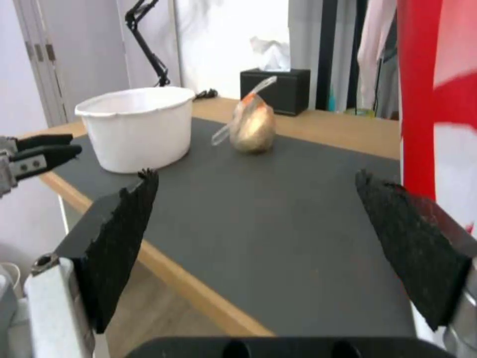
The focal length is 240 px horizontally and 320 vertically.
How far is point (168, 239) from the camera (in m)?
0.34
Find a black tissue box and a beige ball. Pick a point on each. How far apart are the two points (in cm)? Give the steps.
Black tissue box: pixel (280, 90), depth ≈ 75.0 cm
Beige ball: pixel (252, 126), depth ≈ 50.5 cm
Offset across the image ≈ 15.8 cm
Depth offset = 75.0 - 50.5 = 24.5 cm
Total distance = sqrt(offset across the image^2 + depth offset^2) = sqrt(15.8^2 + 24.5^2) = 29.2 cm
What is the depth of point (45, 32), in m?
0.92
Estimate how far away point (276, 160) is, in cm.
51.2
